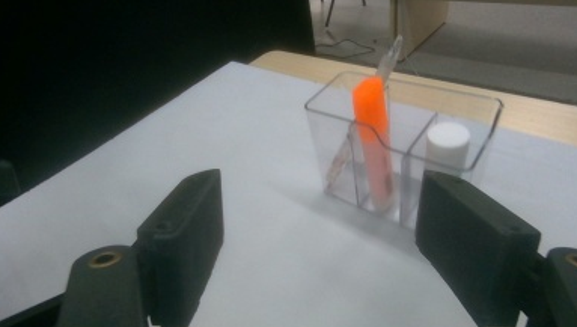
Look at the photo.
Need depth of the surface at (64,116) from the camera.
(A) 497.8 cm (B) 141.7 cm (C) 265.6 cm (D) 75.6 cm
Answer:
(D)
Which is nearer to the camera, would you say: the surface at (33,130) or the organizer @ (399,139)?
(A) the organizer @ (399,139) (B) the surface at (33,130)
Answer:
(A)
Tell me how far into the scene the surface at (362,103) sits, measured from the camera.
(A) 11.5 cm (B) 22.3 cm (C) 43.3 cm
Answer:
(B)
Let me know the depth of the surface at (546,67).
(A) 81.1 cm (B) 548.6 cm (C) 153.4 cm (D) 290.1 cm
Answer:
(C)
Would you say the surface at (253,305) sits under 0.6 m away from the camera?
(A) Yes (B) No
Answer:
(A)
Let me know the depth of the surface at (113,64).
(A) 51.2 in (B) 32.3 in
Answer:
(B)
